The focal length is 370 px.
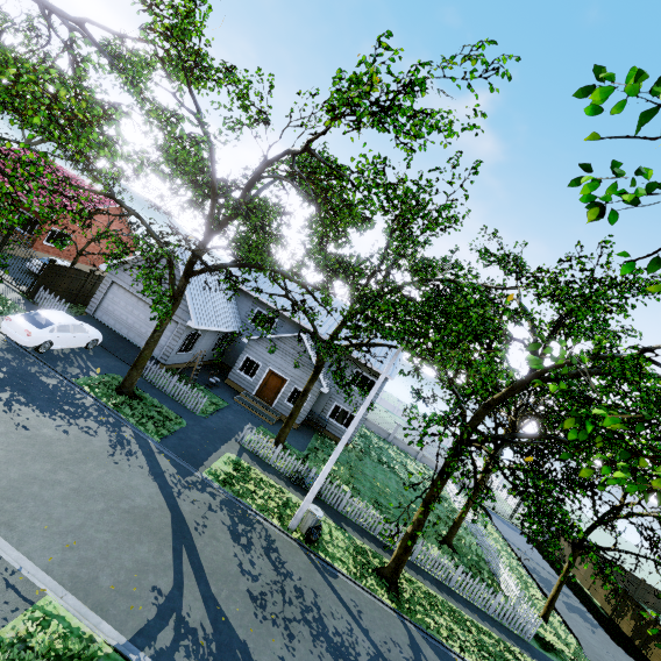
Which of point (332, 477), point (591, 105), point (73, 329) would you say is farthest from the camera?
point (332, 477)

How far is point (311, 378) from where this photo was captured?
20649 mm

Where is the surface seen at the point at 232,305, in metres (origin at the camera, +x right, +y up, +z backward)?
(-7.54, 1.96, -28.24)

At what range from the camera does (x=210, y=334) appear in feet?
81.9

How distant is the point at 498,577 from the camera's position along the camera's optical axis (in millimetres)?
21644

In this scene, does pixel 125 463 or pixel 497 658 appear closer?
pixel 125 463

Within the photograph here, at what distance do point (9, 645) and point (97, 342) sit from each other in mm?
14903

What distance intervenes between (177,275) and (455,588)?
2140 cm

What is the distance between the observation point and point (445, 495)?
3189 cm

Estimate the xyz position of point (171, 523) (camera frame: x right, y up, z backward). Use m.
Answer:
(-4.83, -5.82, -11.44)

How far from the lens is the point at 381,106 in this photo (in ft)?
29.6

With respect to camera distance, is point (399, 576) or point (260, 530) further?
point (399, 576)

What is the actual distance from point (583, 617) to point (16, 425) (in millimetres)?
32706

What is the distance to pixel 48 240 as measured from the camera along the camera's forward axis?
89.6 feet

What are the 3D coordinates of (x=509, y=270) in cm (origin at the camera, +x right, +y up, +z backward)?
(881, 300, -1850)

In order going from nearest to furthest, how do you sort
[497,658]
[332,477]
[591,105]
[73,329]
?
[591,105], [497,658], [73,329], [332,477]

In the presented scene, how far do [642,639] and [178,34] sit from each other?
132 feet

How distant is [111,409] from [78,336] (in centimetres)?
484

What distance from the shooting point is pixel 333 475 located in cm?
2153

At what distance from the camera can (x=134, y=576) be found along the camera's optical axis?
915cm

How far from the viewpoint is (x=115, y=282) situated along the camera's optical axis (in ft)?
72.0

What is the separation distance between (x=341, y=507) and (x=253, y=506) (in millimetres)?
5320

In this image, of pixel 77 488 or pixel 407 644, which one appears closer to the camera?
pixel 77 488
